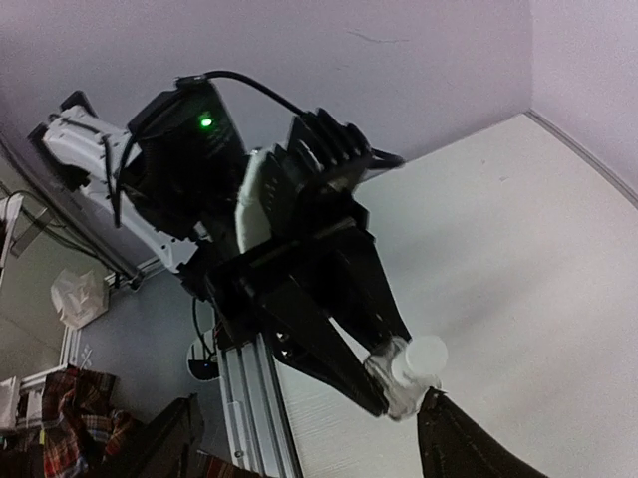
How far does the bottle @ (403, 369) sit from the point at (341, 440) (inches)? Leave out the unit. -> 14.4
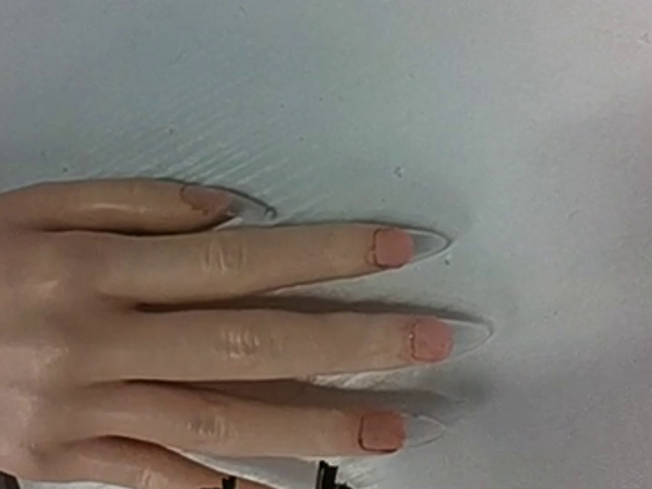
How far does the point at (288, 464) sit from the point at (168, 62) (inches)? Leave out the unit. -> 5.1
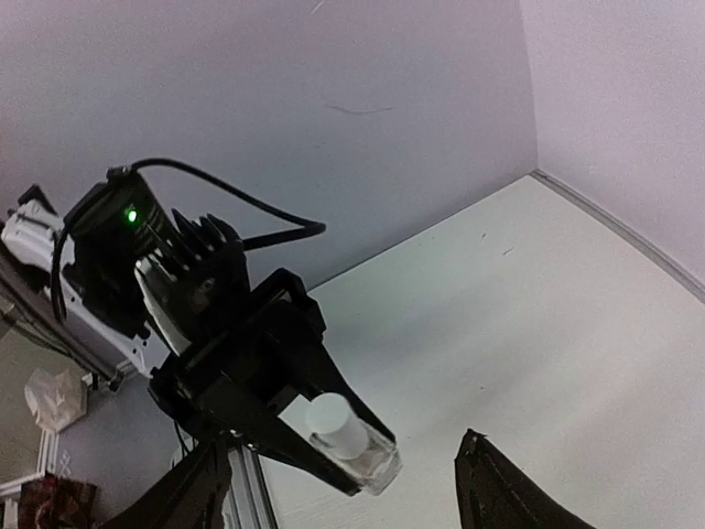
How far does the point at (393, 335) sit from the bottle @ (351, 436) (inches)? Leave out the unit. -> 18.2
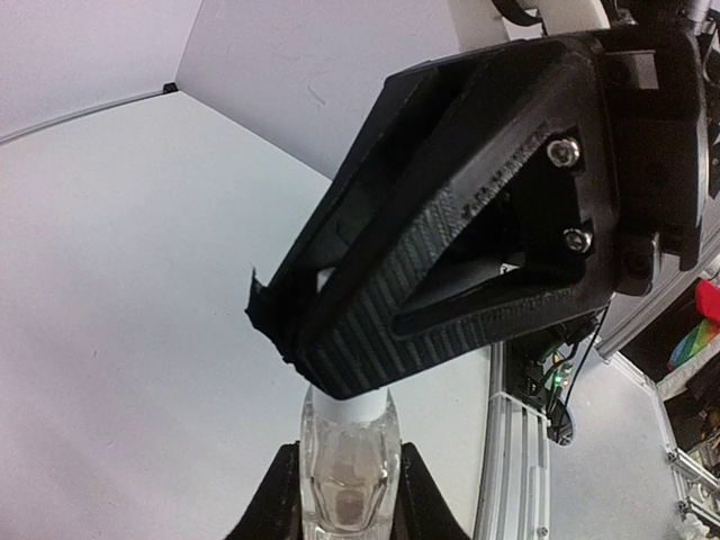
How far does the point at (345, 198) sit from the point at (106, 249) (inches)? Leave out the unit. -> 13.9
